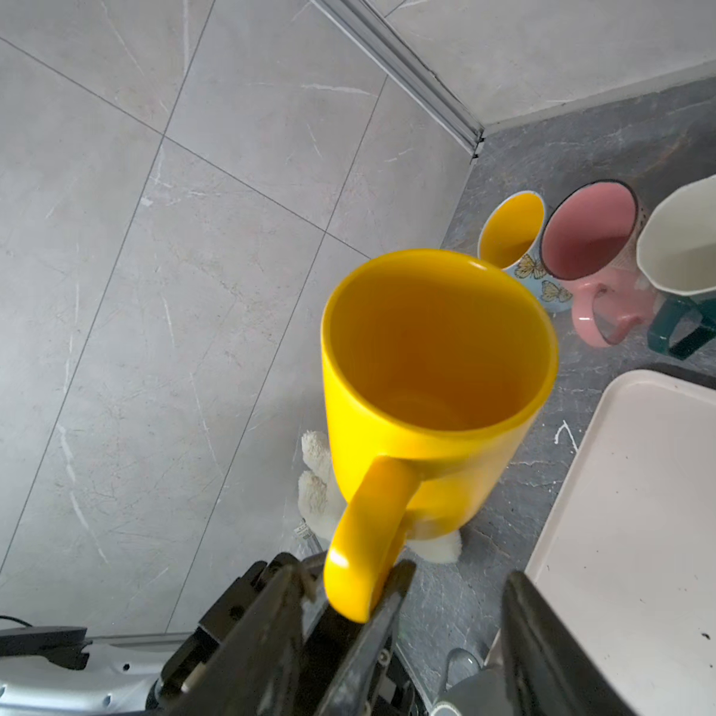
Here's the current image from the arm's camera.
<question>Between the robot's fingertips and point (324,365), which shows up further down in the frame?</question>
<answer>the robot's fingertips</answer>
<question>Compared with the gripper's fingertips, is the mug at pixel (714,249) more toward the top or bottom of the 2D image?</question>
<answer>top</answer>
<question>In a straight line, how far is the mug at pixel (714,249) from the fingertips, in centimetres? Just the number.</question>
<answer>34.9</answer>
